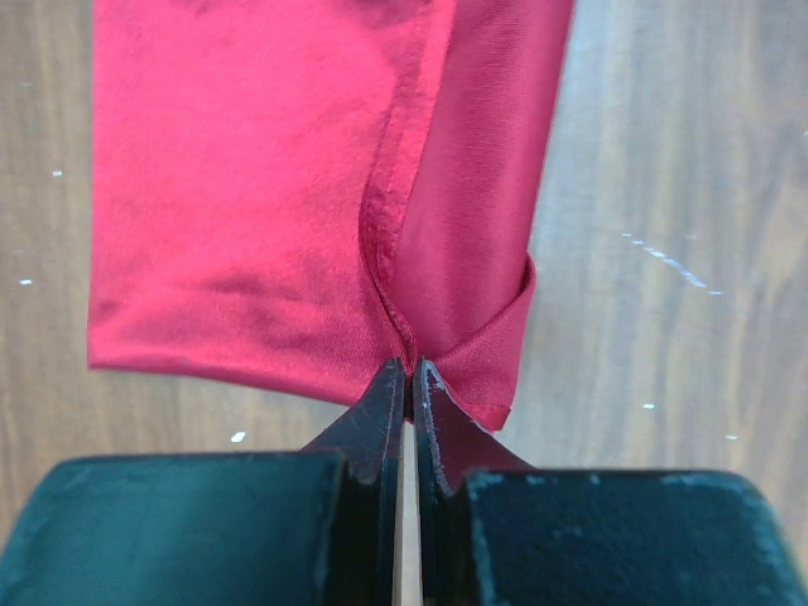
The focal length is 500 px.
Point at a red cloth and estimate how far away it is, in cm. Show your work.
Position in the image: (318, 167)
Endpoints: (93, 205), (531, 214)
Span in pixels = sqrt((531 - 93)**2 + (214 - 205)**2) = 438 px
Actual span ~ 17.5 cm
Distance from the camera = focal length * actual span / span in pixels = 500 * 17.5 / 438 = 20.0 cm
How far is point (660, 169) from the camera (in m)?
0.19
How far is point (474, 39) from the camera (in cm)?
17.1
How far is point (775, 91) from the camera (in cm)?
18.1
